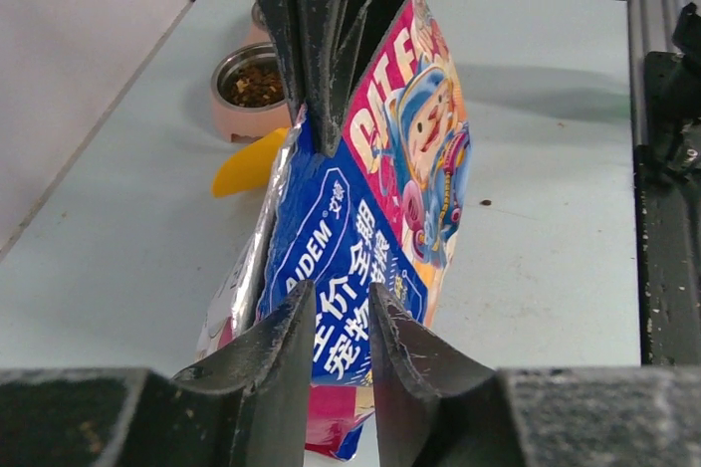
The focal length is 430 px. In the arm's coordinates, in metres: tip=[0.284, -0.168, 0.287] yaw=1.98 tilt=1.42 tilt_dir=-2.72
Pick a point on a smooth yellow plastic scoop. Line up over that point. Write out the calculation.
Smooth yellow plastic scoop: pixel (242, 176)
Going straight down, the gripper lands at: (355, 350)
Error right in the image ≈ -0.138 m
Error up in the image ≈ 0.252 m
Image right, in the arm's axes = (cos(yaw), sin(yaw)) = (cos(1.98), sin(1.98)) = (-0.398, 0.917)
Image up, in the arm's axes = (-sin(yaw), cos(yaw)) = (-0.917, -0.398)
Move = error right * image right + error up * image up = -0.138 * (-0.398, 0.917) + 0.252 * (-0.917, -0.398) = (-0.176, -0.227) m
Goal = tip + move = (0.284, -0.168) + (-0.176, -0.227) = (0.108, -0.395) m
Length of the move = sqrt((-0.176)^2 + (-0.227)^2) = 0.287 m
Lined up to begin with (within 0.02 m)? 0.287 >= 0.02, so no
